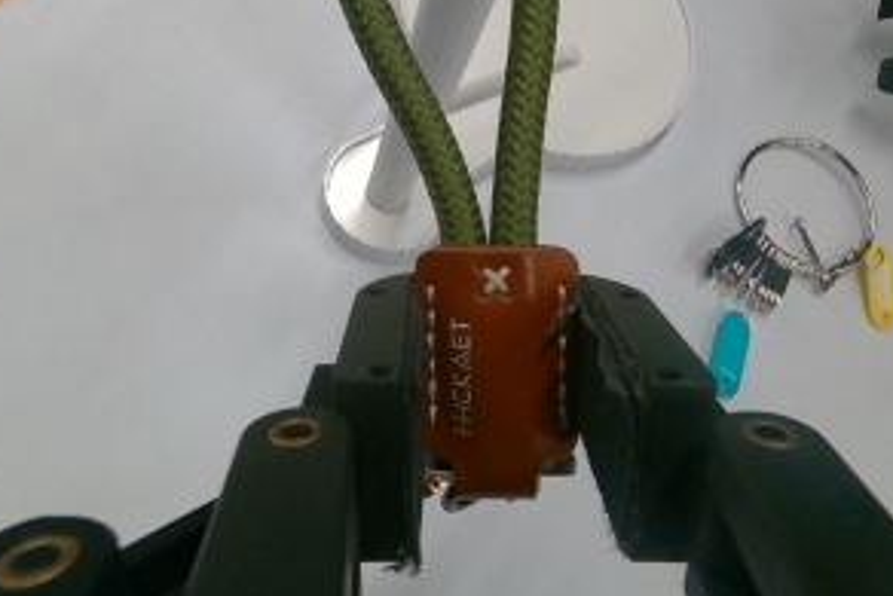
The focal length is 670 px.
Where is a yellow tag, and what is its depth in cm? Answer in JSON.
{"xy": [882, 261], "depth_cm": 37.9}
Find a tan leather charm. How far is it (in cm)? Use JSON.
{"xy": [493, 288], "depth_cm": 9.9}
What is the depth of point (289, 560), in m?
0.06
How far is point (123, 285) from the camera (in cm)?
27.4
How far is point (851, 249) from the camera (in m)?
0.38
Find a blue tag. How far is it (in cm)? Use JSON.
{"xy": [732, 328], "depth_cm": 34.0}
